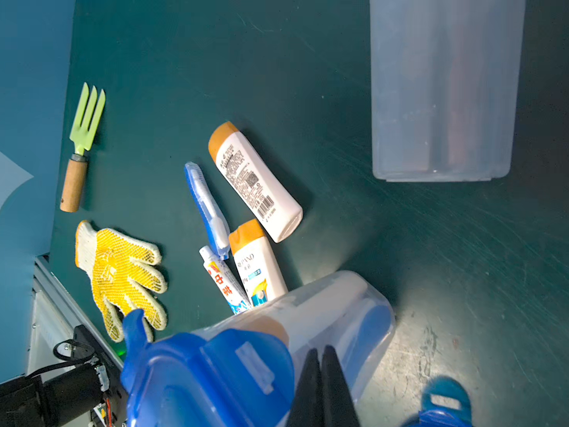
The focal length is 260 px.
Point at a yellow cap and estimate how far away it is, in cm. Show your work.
Position in the image: (226, 129)
Endpoints: (210, 153), (231, 123)
Size in the image = sqrt((231 - 210)^2 + (153 - 123)^2) = 37 px
Actual size ≈ 3.5 cm
Depth = focal length * actual size / size in the image = 260 * 3.5 / 37 = 24.6 cm
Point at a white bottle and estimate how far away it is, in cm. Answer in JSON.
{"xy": [277, 210], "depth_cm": 22.3}
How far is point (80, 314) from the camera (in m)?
0.459
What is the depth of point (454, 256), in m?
0.184
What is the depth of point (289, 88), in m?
0.242
